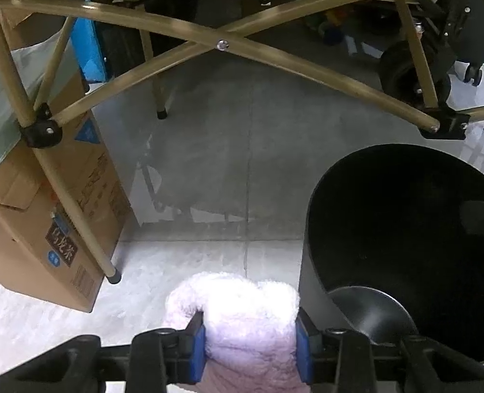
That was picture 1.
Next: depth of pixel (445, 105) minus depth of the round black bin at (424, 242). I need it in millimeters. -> -96
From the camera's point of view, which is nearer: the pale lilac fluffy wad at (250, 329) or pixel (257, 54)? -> pale lilac fluffy wad at (250, 329)
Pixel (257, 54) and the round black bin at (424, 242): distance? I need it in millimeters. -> 297
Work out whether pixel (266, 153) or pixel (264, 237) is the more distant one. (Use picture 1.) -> pixel (266, 153)
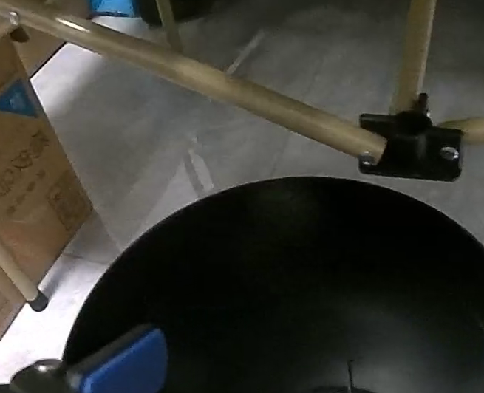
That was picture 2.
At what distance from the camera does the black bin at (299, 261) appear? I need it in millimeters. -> 329
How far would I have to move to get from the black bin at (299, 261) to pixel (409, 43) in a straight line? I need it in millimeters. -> 143
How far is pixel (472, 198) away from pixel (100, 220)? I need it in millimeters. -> 465
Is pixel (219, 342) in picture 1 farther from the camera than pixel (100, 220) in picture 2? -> no
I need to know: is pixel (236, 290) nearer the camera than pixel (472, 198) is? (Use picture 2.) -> yes
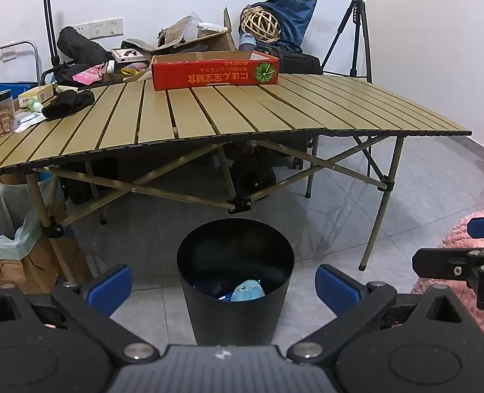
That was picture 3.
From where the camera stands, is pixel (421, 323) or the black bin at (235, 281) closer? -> pixel (421, 323)
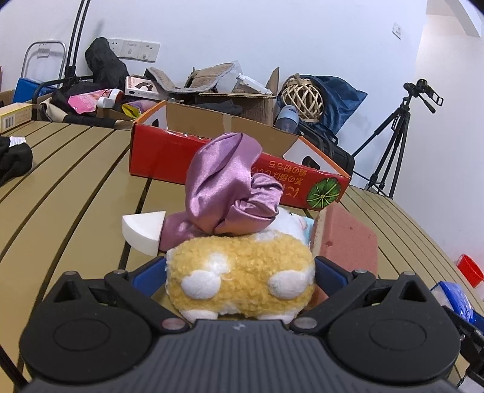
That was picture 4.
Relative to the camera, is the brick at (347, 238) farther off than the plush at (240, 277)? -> yes
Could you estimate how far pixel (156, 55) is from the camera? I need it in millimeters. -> 791
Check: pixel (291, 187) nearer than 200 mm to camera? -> no
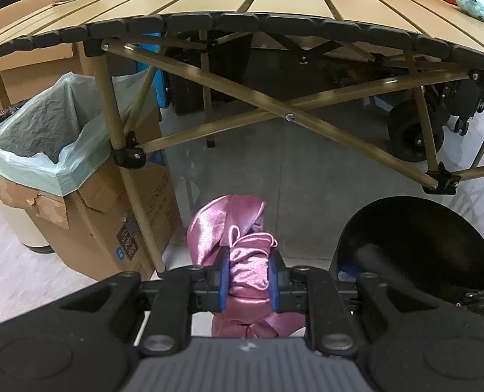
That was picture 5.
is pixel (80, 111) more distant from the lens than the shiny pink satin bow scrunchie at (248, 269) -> yes
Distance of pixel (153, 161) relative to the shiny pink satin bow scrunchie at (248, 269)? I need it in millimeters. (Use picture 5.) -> 415
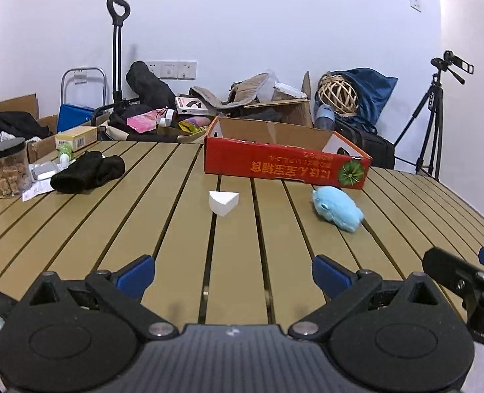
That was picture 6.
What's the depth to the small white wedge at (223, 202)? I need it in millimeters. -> 344
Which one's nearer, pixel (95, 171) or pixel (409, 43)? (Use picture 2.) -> pixel (409, 43)
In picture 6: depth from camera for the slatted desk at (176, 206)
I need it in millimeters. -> 351
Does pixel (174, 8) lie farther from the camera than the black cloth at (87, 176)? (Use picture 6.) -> yes
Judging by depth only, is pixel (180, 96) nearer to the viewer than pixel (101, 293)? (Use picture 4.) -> no
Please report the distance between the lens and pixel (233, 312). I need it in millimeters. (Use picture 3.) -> 458
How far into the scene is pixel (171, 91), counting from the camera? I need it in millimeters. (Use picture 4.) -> 517
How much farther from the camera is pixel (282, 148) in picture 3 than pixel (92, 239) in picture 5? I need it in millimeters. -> 128
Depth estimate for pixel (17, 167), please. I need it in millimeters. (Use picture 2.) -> 578
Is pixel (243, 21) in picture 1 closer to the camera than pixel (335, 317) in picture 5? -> no
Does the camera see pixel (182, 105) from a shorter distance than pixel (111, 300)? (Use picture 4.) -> no
